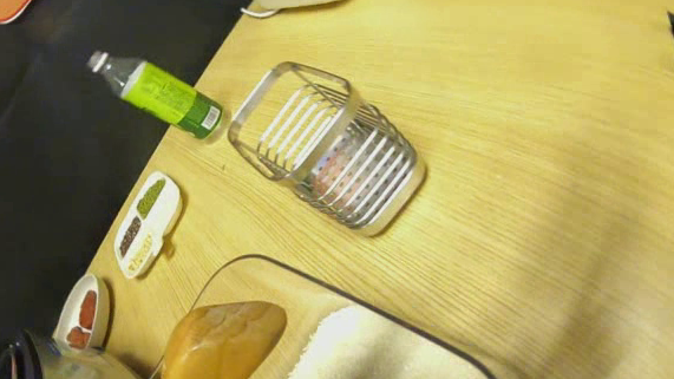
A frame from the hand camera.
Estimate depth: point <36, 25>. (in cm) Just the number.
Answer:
44.4
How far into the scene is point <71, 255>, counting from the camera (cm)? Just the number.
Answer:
62.7
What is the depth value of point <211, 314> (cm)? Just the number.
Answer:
10.2
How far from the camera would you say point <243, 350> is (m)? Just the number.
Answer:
0.097
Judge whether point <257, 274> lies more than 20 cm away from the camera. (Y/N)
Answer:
Y
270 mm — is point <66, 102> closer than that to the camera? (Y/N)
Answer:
N
